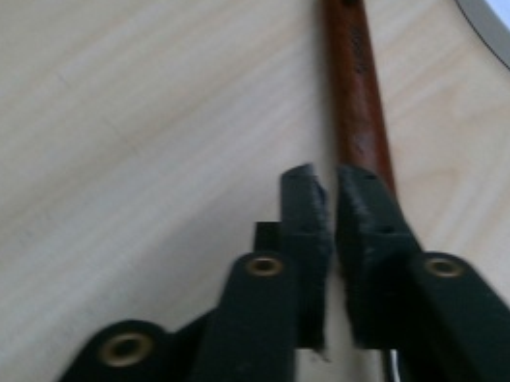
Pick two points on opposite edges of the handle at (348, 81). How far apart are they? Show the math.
Physical size ≈ 1.6 cm
Opposite edges: (331, 84), (375, 77)
Size in the image = √((375 − 331)² + (84 − 77)²) = 45 px
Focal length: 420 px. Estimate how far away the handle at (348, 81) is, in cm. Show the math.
Depth = focal length × physical size ÷ size in the image = 420 × 1.6 ÷ 45 = 14.9 cm
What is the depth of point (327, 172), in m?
0.148
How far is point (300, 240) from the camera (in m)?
0.076
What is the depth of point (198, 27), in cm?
16.6
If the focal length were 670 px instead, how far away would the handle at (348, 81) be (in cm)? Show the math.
Depth = focal length × physical size ÷ size in the image = 670 × 1.6 ÷ 45 = 23.8 cm
